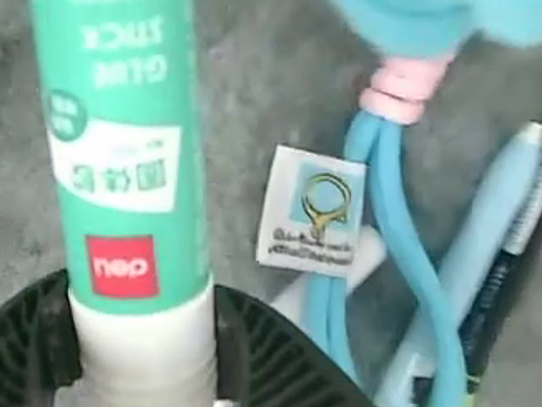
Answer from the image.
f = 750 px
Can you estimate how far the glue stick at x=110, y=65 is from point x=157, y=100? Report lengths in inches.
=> 0.3 inches
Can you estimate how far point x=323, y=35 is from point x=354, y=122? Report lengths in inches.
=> 0.9 inches
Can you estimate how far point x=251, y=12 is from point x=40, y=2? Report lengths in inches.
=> 3.9 inches
